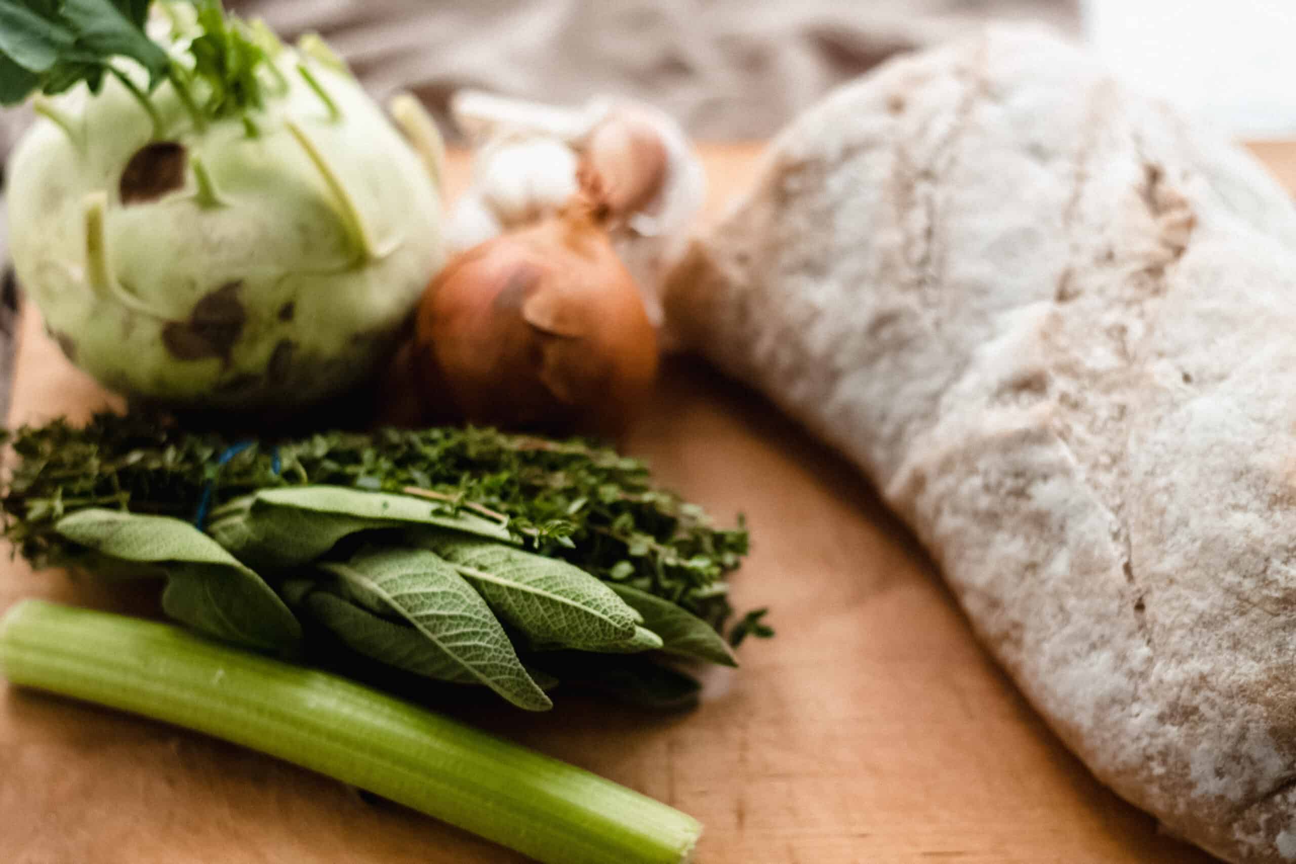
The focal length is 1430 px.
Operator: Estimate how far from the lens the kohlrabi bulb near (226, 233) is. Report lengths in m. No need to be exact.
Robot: 0.32 meters.
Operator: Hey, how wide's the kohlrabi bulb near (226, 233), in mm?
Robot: 99 millimeters.
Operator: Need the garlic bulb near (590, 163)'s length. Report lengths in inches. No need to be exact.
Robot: 3 inches.
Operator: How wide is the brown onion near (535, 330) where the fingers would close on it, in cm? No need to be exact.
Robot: 6 centimeters.
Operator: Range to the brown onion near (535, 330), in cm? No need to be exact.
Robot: 35 centimeters.
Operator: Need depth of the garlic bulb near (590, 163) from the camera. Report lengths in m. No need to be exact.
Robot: 0.38 meters.
